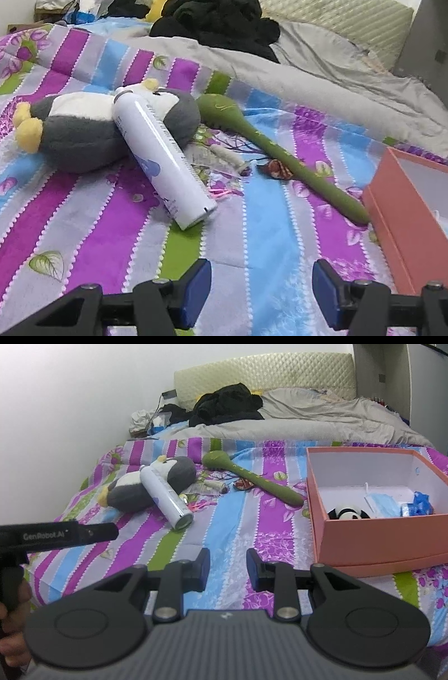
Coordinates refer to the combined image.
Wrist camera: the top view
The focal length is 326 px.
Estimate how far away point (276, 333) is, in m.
0.342
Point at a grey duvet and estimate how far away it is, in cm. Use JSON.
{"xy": [328, 62], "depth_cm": 115.8}
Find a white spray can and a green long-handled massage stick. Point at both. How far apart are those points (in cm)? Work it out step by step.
White spray can: at (163, 161), depth ≈ 43.8 cm
Green long-handled massage stick: at (285, 161), depth ≈ 64.0 cm
Difference in the image plane ≈ 18.4 cm
Depth difference = 64.0 - 43.8 = 20.2 cm
Total distance = sqrt(difference in the image plane^2 + depth difference^2) = sqrt(18.4^2 + 20.2^2) = 27.3 cm
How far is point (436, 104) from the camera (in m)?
1.307
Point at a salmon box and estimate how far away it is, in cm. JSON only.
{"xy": [428, 257], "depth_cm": 40.2}
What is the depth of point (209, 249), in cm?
42.9
